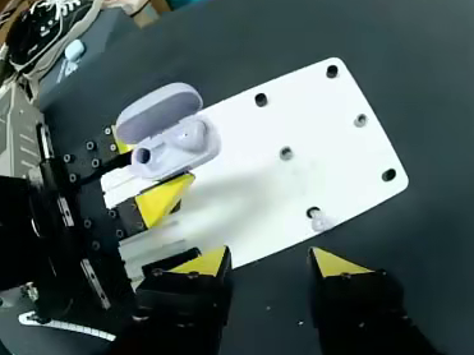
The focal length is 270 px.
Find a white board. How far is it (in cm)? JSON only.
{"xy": [248, 201], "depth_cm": 24.4}
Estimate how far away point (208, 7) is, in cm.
32.8
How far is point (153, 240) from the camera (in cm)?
23.9
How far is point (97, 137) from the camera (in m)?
0.137
